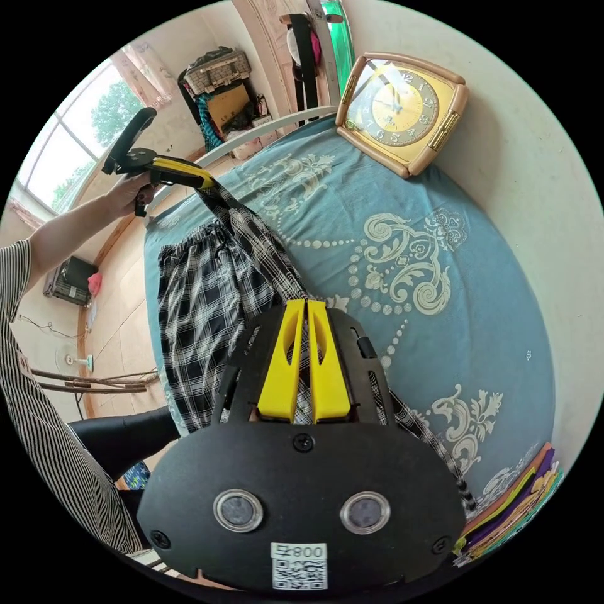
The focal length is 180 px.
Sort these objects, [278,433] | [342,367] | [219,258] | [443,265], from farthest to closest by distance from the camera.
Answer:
[219,258] → [443,265] → [342,367] → [278,433]

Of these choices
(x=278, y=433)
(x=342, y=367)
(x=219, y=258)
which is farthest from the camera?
(x=219, y=258)

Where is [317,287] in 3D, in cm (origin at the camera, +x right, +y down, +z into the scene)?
(2.2, -3.5, 30.1)

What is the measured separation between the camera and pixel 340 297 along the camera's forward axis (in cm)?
29.1

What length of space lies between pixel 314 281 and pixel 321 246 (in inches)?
2.91

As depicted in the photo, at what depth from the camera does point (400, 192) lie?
12.65 inches

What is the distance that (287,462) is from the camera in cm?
3.9

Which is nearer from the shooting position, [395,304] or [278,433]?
[278,433]

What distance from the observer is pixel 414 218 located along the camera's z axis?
11.89 inches

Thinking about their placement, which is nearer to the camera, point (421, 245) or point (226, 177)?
point (421, 245)

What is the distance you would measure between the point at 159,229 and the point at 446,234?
80.3 cm

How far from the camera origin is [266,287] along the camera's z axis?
0.32 meters

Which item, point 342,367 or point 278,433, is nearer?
point 278,433

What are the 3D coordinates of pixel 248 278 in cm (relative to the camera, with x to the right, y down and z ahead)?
(-10.8, -5.8, 32.9)

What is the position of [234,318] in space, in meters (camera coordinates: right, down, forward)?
(-0.129, 0.019, 0.311)

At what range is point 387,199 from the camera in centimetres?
32.2

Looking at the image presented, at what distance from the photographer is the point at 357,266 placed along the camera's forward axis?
0.988ft

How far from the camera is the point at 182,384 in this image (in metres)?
0.29

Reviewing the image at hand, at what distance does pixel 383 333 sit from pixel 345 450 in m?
0.25

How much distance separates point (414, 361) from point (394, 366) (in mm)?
37

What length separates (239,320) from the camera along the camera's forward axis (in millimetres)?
299

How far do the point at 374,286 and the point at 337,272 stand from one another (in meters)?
0.07

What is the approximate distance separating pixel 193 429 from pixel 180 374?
11.9 cm
